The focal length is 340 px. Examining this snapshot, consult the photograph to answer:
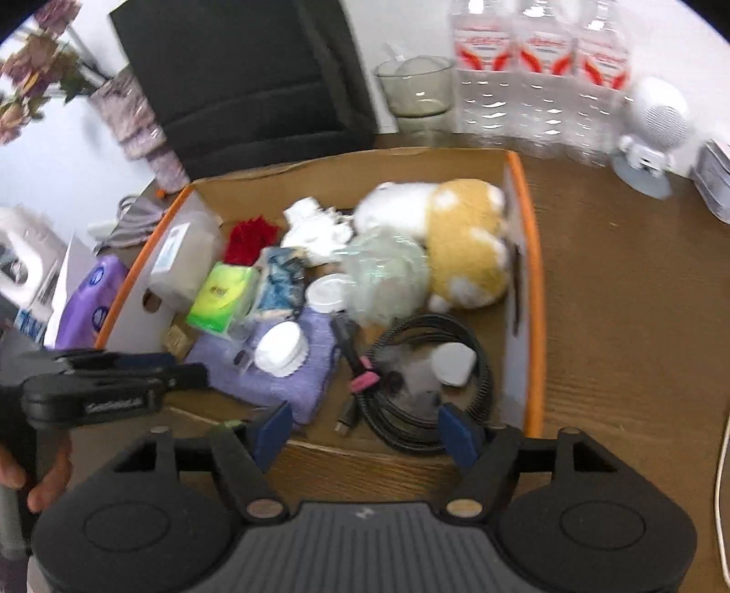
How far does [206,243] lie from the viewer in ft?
0.96

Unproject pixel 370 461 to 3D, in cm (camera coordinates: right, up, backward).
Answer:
(0.1, -8.8, -21.2)

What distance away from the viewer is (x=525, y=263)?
186 millimetres

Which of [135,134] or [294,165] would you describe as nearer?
[294,165]

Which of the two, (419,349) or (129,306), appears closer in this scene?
(419,349)

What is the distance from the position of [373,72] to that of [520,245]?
29.4 cm

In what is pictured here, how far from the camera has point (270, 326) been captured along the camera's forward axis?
269 millimetres

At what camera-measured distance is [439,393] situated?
0.687 feet

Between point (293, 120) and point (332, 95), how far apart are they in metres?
0.06

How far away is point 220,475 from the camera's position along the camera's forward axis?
0.221ft

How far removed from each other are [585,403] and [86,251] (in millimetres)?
517

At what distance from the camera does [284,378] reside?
0.24 metres

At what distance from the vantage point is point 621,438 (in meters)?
0.18

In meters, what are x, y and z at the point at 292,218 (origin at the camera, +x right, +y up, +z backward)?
(-0.073, 0.107, -0.310)

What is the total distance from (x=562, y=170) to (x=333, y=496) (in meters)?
0.39

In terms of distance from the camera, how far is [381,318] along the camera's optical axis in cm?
23.0

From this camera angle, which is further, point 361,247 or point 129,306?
point 129,306
